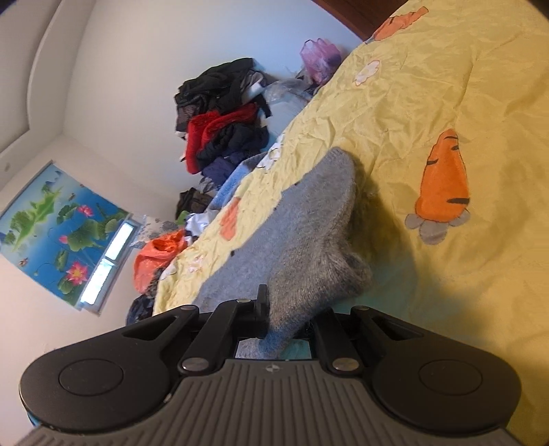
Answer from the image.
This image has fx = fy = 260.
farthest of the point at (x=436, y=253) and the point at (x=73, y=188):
The point at (x=73, y=188).
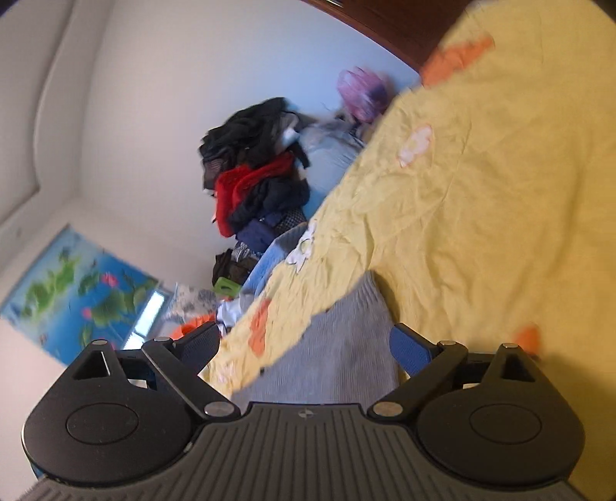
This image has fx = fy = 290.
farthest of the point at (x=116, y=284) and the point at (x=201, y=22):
The point at (x=116, y=284).
